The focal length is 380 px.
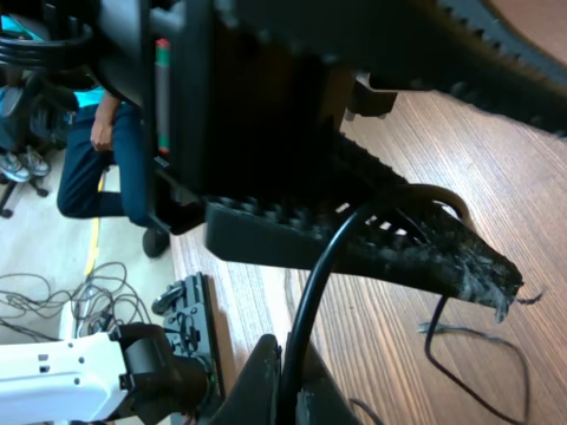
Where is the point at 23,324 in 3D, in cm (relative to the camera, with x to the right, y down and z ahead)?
(-122.4, 52.5, 179.9)

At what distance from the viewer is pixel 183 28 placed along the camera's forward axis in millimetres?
79

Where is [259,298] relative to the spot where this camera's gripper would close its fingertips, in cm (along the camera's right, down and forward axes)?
(-3.3, 8.0, 41.8)

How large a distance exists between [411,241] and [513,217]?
396mm

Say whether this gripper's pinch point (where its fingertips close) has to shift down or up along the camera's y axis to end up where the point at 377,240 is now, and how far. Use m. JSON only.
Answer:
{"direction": "up", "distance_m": 0.028}

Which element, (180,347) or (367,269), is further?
(180,347)

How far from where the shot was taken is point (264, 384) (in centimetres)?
6.7

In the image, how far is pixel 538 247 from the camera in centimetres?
40.1

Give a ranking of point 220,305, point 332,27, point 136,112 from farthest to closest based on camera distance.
1. point 136,112
2. point 220,305
3. point 332,27

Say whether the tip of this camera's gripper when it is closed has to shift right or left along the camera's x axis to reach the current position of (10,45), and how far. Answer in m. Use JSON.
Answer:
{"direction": "left", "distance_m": 0.081}

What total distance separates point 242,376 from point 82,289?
192.1 centimetres

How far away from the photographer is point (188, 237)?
0.609m

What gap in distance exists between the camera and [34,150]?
221.9cm

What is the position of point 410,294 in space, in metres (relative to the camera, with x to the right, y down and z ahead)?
(0.145, 0.094, 0.435)

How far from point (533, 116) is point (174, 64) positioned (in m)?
0.072

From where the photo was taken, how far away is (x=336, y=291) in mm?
473

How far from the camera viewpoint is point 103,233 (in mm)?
1851

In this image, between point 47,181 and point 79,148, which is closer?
point 79,148

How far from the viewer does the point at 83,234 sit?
6.220 feet

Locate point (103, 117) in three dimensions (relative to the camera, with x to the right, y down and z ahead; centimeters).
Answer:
(-55.4, -29.3, 117.8)

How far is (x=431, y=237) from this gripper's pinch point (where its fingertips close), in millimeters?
50

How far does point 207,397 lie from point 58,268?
173.6cm

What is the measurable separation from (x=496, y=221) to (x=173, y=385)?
390 millimetres

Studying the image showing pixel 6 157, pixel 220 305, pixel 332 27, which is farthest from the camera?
pixel 6 157

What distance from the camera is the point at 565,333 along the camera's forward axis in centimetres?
36.2

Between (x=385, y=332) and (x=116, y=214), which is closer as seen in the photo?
(x=385, y=332)

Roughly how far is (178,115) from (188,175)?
16mm
